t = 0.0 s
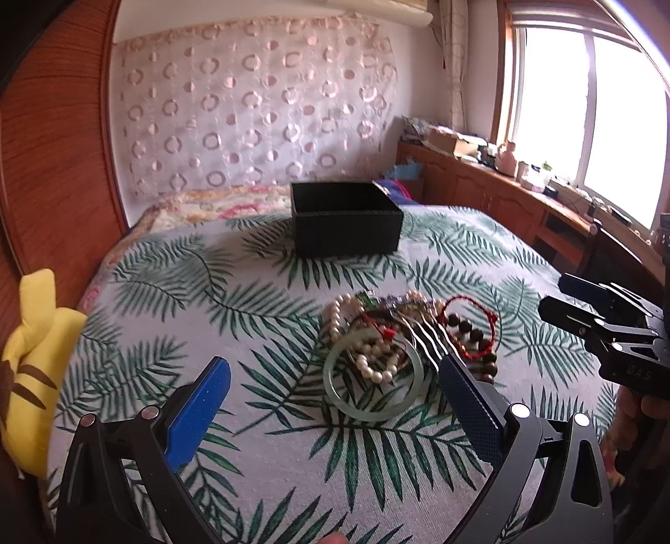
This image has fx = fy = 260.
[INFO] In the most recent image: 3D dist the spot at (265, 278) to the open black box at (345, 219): 10.7 cm.
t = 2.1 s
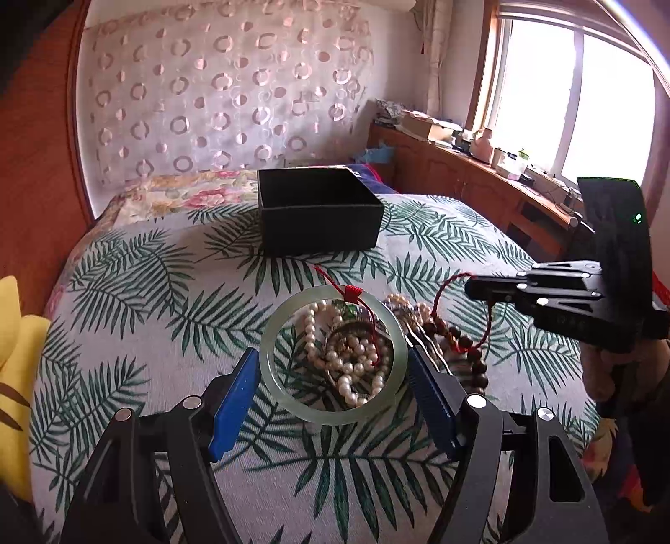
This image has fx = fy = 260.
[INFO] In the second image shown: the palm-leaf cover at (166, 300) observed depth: 20.1 cm.
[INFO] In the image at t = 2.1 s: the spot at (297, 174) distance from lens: 32.5 cm.
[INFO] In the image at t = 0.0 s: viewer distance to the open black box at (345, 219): 27.5 cm.
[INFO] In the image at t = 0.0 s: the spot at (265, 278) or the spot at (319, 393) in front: The spot at (319, 393).
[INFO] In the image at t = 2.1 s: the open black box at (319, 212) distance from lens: 24.0 cm.
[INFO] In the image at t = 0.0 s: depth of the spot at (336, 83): 157.9 cm.
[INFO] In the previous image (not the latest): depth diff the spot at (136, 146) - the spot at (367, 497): 124.8 cm.
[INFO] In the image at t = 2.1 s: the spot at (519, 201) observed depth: 101.1 cm.
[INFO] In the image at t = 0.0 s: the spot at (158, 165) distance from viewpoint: 154.2 cm.
